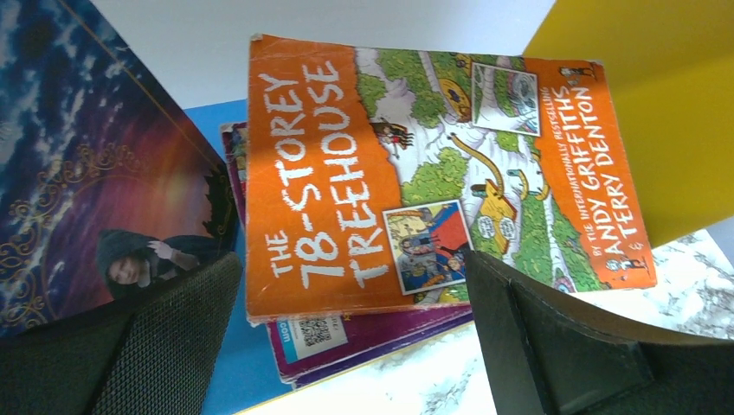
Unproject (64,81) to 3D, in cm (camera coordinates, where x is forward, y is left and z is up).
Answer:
(12.7, 10.5, 4.5)

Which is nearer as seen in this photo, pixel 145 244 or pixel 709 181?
pixel 145 244

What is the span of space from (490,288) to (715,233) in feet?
1.78

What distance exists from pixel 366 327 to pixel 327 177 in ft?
0.23

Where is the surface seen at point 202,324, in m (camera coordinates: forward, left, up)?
(0.115, 0.052, -0.035)

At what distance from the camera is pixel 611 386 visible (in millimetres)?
62

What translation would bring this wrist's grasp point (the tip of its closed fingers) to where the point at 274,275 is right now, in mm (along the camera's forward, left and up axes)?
(1, 31, -7)

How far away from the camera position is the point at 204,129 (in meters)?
0.26

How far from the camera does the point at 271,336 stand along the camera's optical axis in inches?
6.49

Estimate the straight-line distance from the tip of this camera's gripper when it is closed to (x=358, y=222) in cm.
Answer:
2.1

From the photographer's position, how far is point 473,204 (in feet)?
0.58

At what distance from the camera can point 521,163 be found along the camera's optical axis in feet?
0.62

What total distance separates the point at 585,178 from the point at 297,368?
0.561 ft

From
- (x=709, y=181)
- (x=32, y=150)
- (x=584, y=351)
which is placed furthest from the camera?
(x=709, y=181)

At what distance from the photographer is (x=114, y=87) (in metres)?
0.15

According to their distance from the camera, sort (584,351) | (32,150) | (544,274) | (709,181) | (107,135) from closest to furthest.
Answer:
(584,351) < (32,150) < (107,135) < (544,274) < (709,181)

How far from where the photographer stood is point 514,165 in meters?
0.19

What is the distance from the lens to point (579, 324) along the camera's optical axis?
0.248ft

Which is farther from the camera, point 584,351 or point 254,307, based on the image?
point 254,307

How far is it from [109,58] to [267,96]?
61 mm

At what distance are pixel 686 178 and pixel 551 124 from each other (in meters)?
0.12

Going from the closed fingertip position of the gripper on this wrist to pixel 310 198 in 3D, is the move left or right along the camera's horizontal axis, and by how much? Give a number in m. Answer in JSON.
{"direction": "left", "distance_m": 0.019}

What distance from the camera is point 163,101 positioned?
0.17 meters

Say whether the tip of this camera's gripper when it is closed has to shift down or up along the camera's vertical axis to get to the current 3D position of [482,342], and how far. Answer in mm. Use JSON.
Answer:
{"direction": "down", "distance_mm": 28}

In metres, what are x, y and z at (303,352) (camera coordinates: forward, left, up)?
(0.165, 0.030, -0.062)

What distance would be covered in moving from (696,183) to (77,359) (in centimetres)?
31.6
